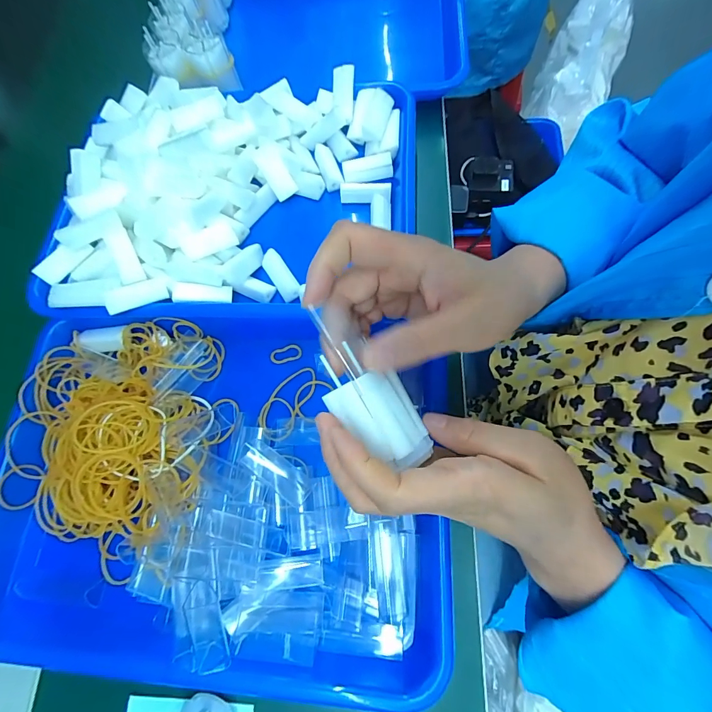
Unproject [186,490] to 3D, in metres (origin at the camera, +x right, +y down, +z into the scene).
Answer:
(-0.119, 0.095, 0.261)

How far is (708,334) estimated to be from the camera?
0.550 ft

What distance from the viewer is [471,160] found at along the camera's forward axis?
0.67m

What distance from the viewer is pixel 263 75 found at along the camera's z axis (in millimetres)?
567

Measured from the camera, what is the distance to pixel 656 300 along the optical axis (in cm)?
17.8

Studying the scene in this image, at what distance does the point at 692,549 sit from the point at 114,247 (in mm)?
408

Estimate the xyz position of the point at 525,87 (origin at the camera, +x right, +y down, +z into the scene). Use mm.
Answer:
(394, -621, 859)

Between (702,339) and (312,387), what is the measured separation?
9.15 inches

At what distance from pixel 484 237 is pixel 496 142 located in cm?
20.3

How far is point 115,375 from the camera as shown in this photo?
303 millimetres

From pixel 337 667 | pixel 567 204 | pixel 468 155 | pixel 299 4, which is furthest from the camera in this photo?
pixel 468 155

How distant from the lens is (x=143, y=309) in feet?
0.98

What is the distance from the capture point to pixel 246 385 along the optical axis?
308 mm

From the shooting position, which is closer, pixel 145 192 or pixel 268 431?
pixel 268 431

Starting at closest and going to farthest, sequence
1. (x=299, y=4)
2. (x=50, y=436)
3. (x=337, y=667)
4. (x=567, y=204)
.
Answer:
(x=337, y=667), (x=567, y=204), (x=50, y=436), (x=299, y=4)

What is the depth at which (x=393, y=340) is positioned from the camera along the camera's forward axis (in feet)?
0.60

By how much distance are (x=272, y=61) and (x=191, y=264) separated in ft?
1.40

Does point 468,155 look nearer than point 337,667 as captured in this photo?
No

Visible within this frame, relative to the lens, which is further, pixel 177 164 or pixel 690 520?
pixel 177 164

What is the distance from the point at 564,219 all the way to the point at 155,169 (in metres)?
0.33

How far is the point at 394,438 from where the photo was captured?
0.18 metres

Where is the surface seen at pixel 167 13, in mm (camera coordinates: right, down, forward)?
(-191, -348, 377)

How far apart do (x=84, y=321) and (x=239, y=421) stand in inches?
6.35
